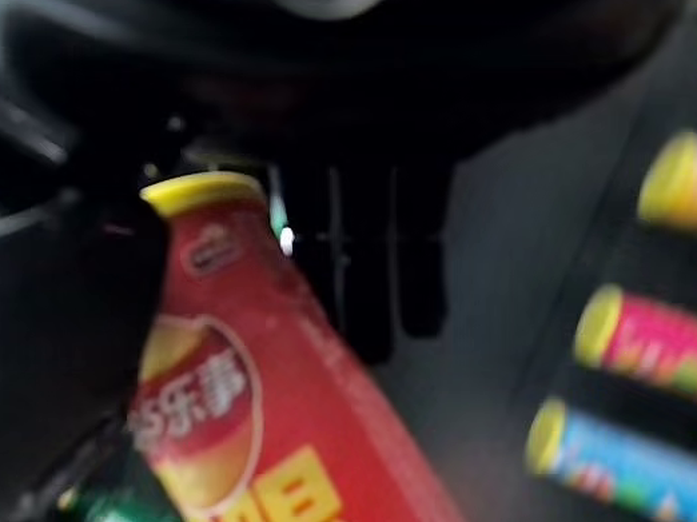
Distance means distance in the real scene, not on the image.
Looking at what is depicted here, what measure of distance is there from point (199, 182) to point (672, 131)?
55.1 centimetres

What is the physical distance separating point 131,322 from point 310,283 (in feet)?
0.175

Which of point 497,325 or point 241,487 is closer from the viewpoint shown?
point 241,487

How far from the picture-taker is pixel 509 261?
0.519 metres

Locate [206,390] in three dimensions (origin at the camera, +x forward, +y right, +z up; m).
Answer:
(0.083, -0.029, -0.026)

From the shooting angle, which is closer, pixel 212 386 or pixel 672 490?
pixel 212 386

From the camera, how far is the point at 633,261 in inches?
18.54

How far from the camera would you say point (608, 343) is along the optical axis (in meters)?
0.343

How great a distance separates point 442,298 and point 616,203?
464 millimetres

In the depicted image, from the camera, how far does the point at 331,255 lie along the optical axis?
0.387 feet

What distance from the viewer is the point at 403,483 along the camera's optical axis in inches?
3.61

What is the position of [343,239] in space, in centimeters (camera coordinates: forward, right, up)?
(11.4, -0.1, 0.6)

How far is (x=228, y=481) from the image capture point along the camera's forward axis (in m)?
0.082

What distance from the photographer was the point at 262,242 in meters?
0.093

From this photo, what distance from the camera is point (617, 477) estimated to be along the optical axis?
1.089 ft

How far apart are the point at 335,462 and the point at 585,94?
85 millimetres

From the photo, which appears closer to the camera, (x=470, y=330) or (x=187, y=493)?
(x=187, y=493)
